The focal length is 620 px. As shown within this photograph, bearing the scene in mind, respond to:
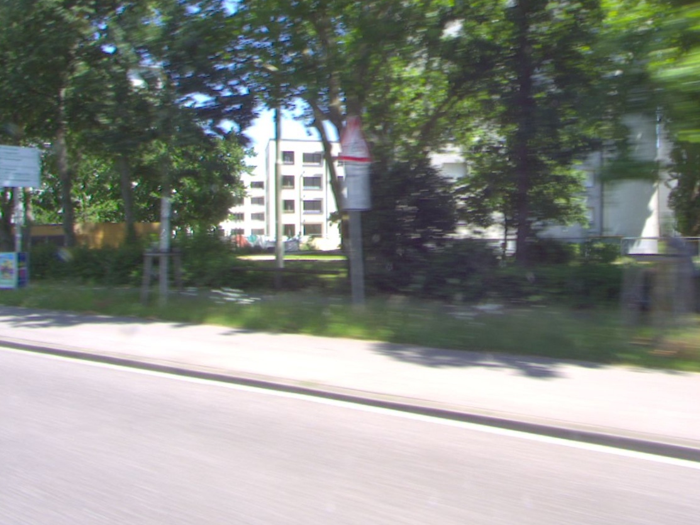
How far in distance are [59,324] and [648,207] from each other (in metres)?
42.8

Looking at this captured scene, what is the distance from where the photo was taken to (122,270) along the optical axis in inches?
832

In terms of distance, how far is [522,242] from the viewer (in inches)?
529

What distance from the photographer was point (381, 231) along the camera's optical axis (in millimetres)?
14852

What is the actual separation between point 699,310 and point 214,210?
113ft

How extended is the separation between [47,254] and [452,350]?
66.2 ft

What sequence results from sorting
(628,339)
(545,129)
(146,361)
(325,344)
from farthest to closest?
1. (545,129)
2. (325,344)
3. (146,361)
4. (628,339)

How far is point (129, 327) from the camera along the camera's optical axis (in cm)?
1117

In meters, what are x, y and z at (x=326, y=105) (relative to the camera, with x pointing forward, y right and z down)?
(16.55, -0.57, -4.01)

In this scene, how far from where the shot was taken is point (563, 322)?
23.3 ft

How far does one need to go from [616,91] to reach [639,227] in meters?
41.0

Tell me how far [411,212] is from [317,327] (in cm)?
502

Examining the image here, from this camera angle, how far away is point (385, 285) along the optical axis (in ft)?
48.9

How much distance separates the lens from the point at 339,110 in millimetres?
17535

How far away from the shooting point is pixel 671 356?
6594 millimetres

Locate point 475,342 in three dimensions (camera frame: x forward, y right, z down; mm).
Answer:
(7999, 1654, 1014)

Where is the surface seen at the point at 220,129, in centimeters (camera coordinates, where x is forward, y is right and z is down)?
(1332, -265, -269)

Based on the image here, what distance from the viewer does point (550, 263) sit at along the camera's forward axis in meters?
13.6

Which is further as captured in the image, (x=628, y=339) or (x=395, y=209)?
(x=395, y=209)

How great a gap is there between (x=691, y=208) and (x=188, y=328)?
38.3 m

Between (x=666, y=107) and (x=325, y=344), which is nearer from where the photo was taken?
(x=666, y=107)

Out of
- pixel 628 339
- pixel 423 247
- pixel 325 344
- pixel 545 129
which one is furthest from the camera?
pixel 423 247

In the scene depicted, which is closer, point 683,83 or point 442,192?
point 683,83
